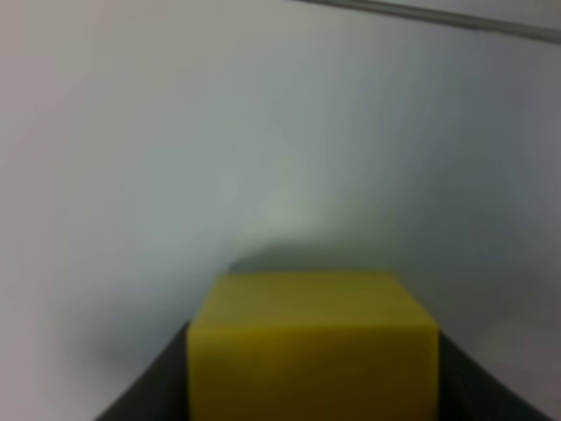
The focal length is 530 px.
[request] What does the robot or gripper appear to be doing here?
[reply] It seems to be gripping or about to grip a yellow block.
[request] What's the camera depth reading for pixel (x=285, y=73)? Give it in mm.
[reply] ~122 mm
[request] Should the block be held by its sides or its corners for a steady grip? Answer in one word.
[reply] Sides
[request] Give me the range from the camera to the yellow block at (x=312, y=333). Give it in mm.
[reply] ~95 mm
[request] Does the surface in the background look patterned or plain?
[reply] Plain and smooth
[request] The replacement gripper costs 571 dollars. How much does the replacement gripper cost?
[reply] 571 dollars
